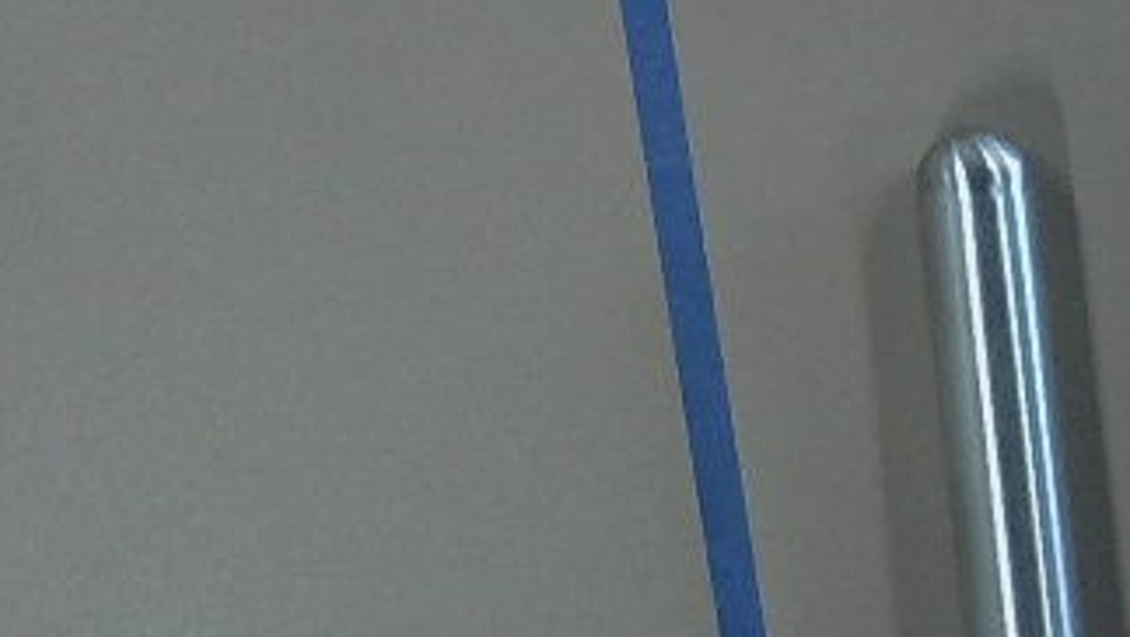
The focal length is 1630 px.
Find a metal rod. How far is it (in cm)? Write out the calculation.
Location: (974, 183)
Edge pixels: (961, 547), (1069, 535)
Size in pixels = √((1069 - 961)² + (547 - 535)²) = 109 px
Real size ≈ 2.3 cm
Distance = focal length · real size / size in pixels = 1630 · 2.3 / 109 = 34.4 cm
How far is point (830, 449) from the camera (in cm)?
35.1
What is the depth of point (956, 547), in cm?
34.9
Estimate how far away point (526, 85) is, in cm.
34.7
